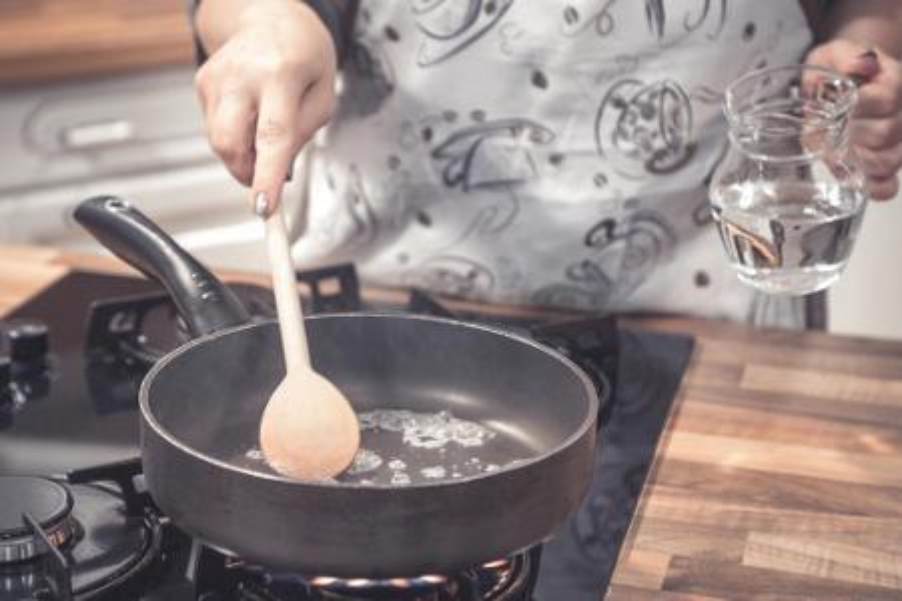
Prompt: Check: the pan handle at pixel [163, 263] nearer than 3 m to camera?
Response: yes

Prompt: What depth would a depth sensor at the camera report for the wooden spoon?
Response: It's about 1.3 m away.

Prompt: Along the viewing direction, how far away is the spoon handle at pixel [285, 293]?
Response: 1.4 m or so.

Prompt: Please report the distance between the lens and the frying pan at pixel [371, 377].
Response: That's 1.5 m.

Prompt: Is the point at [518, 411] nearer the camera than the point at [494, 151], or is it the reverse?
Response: That would be the point at [518, 411].

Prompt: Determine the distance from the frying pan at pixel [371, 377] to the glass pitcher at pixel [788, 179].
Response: Just about 0.3 m.

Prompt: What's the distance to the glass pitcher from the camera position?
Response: I'd estimate 1.5 m.

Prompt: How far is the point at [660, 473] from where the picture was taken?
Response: About 1.5 m from the camera.

